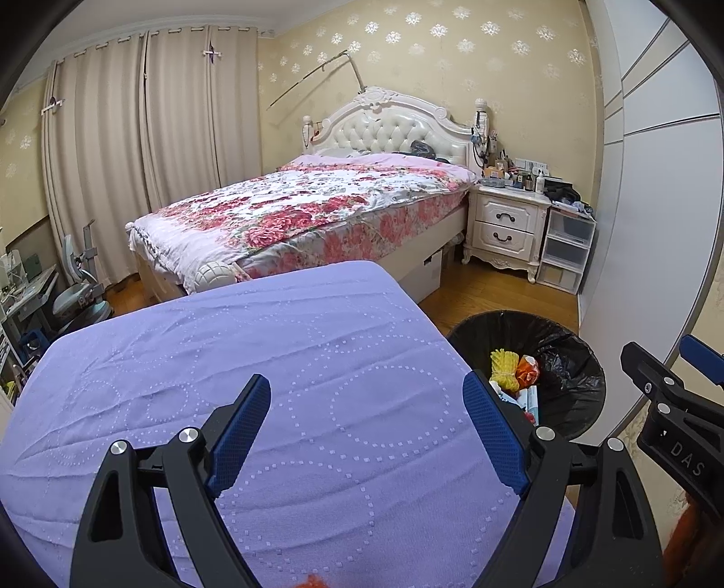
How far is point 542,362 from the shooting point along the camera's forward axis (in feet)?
1.36

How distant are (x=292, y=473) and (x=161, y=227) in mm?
1148

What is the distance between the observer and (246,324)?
34.1 centimetres

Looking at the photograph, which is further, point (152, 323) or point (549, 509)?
point (152, 323)

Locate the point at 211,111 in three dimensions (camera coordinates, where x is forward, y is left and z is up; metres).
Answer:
(2.033, 1.614, 2.016)

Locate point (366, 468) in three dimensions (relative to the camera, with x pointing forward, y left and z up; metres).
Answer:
(0.182, 0.000, -0.123)

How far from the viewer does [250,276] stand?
605 mm

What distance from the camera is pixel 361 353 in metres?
0.29

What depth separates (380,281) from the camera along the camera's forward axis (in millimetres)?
417

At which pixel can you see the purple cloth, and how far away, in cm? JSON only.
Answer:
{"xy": [281, 362], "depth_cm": 28.3}

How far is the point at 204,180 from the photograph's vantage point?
233.3 cm

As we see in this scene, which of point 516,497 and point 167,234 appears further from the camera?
point 167,234

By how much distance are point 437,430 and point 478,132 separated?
2.10 m

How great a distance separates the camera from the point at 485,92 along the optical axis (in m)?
1.48

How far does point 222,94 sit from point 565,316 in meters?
3.61

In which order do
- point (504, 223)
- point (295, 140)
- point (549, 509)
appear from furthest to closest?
1. point (295, 140)
2. point (504, 223)
3. point (549, 509)

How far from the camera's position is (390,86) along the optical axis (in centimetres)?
186.6

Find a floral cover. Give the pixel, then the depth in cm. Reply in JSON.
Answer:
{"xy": [307, 203], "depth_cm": 86.7}

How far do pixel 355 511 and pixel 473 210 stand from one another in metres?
1.81

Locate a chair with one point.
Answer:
[76,294]
